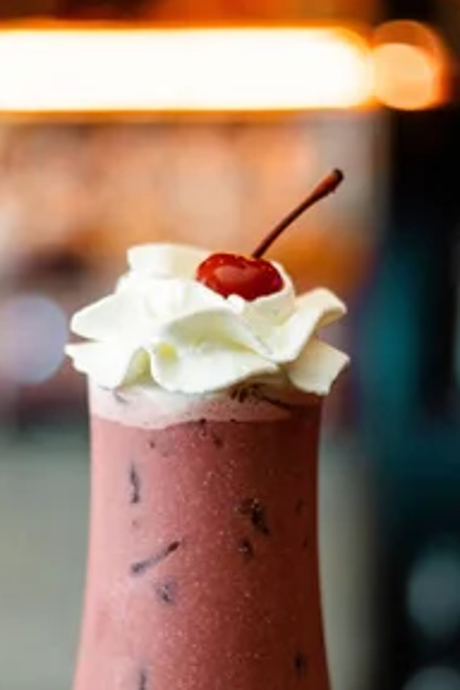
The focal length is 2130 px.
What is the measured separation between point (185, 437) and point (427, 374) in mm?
1918

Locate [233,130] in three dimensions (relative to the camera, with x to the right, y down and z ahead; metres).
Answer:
(0.00, -0.29, 2.88)

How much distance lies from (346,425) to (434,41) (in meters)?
0.50

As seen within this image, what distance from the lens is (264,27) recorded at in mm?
2727

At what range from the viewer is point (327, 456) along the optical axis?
273cm

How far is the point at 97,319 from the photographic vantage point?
0.90 meters

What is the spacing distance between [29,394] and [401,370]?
491 millimetres

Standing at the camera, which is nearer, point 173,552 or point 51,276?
point 173,552

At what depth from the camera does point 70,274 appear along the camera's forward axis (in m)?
2.83

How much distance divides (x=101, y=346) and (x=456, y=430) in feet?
6.07

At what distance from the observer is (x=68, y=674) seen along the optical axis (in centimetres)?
282

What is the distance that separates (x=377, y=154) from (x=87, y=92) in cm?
39

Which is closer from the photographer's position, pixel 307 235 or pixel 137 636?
pixel 137 636

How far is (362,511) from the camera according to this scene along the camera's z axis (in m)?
2.76

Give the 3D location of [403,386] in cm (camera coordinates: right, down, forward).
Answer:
(22, 5, 273)

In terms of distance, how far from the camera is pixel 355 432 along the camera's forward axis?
2.75m

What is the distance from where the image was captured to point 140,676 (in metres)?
0.90

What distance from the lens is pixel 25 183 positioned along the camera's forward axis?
2.86 m

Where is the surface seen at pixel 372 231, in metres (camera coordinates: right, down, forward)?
(0.18, -0.15, 2.77)

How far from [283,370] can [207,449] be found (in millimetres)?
46

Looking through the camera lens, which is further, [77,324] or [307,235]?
[307,235]
